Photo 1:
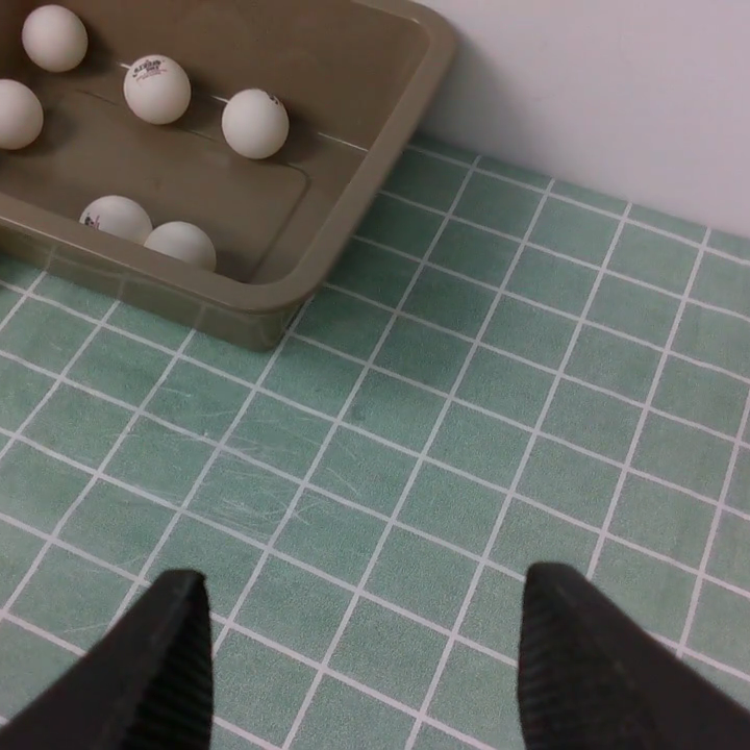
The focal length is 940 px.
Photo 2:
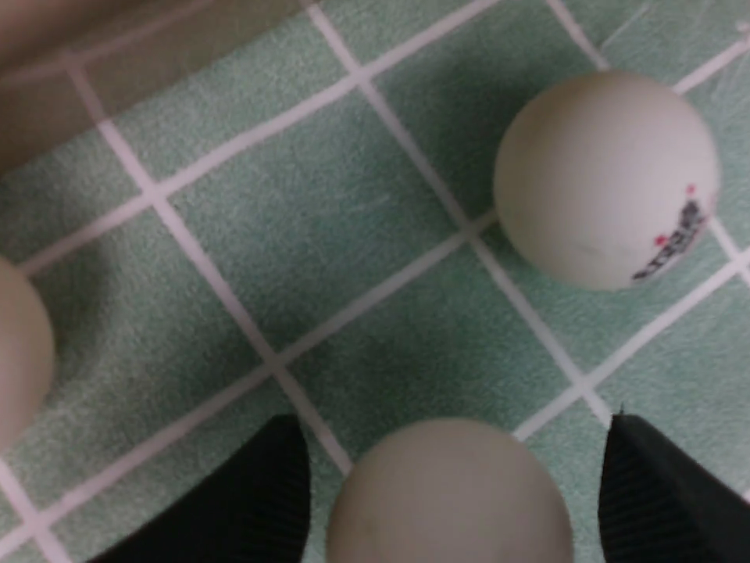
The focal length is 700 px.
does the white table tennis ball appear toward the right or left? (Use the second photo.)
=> right
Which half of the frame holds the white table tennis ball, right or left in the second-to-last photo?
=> left
